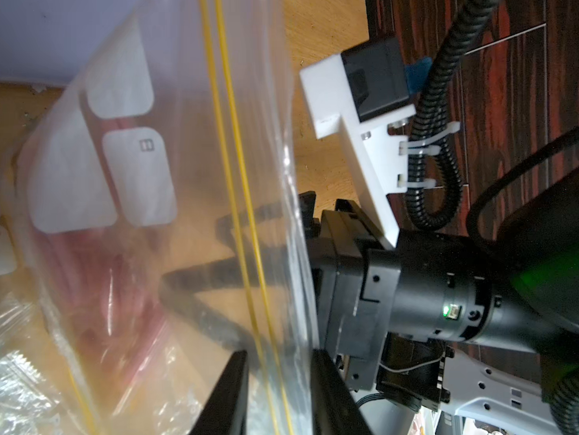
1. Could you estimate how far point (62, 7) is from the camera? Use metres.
0.172 metres.
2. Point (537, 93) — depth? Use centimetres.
45.8 centimetres.
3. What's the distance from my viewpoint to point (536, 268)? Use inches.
4.7 inches.
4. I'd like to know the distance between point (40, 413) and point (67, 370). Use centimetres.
2.2 centimetres.
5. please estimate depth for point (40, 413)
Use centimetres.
15.1 centimetres.
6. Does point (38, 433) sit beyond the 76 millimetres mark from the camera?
Yep.
